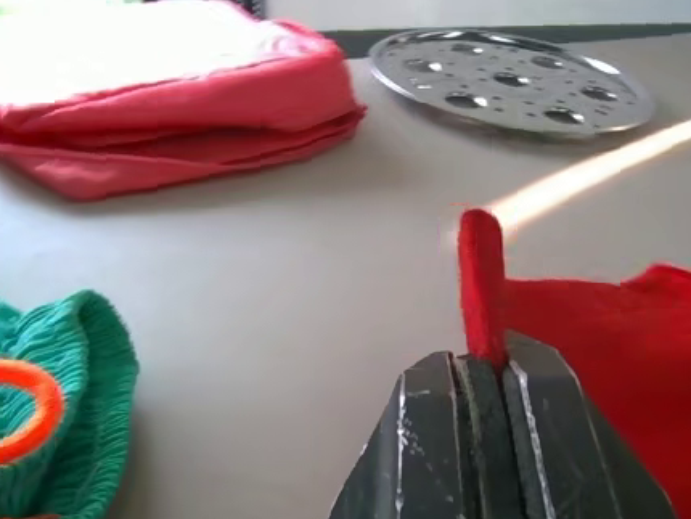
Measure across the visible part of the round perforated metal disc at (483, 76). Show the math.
True size ≈ 20.8 cm
Opposite edges: (370, 54), (653, 110)
Size in the image = √((653 − 370)² + (110 − 54)²) = 288 px
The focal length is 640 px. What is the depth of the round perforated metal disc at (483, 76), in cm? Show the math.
Depth = focal length × true size ÷ size in the image = 640 × 20.8 ÷ 288 = 46.2 cm
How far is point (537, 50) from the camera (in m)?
0.522
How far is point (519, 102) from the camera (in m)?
0.428
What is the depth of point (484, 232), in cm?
9.7
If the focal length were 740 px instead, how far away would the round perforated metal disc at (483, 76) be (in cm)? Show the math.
Depth = focal length × true size ÷ size in the image = 740 × 20.8 ÷ 288 = 53.4 cm
